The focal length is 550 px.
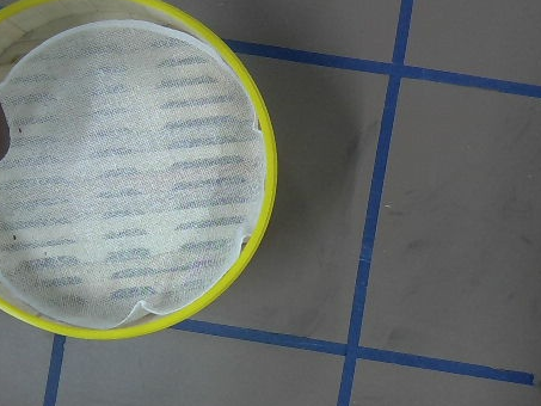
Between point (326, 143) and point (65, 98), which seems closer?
point (65, 98)

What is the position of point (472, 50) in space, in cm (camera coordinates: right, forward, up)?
(16.9, 46.2, 12.7)

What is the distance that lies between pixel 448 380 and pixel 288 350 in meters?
0.136

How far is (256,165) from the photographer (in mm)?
397

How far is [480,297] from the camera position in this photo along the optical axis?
453mm

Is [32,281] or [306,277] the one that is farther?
[306,277]

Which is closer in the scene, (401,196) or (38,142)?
(38,142)

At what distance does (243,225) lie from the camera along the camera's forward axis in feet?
1.292

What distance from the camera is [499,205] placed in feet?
1.495

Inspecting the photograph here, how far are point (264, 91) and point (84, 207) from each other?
6.80 inches

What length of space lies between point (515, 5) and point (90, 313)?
42.0cm

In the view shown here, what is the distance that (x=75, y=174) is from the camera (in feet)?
1.384

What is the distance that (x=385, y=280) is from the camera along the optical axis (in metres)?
0.456

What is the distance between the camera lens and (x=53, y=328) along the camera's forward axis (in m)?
0.347

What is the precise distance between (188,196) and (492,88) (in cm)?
26.7

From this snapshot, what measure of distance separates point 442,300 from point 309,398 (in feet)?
0.451

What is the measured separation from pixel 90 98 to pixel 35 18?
6.5 centimetres

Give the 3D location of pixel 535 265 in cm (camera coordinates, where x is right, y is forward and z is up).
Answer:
(22.1, 45.2, -5.2)

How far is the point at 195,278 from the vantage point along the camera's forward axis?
1.310ft

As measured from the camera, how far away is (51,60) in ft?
1.339

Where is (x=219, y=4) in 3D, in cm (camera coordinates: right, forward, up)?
(-4.3, 47.1, 16.7)
